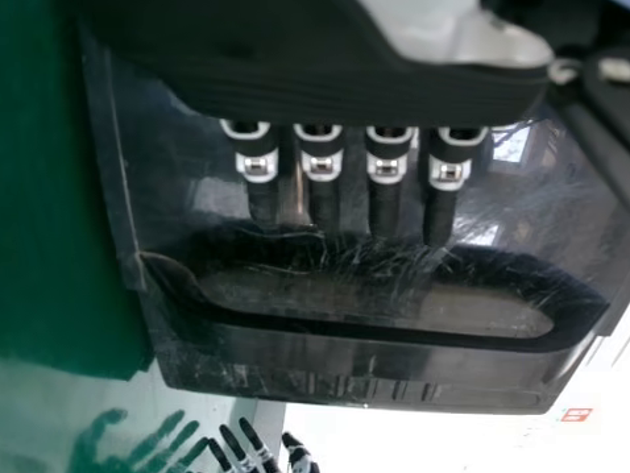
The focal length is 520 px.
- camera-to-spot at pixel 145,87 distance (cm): 18.2
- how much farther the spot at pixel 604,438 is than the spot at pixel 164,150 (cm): 81.5
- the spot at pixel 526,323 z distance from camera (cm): 22.9
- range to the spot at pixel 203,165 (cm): 20.1
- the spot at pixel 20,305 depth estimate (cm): 17.6
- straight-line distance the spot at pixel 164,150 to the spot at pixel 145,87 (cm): 2.7
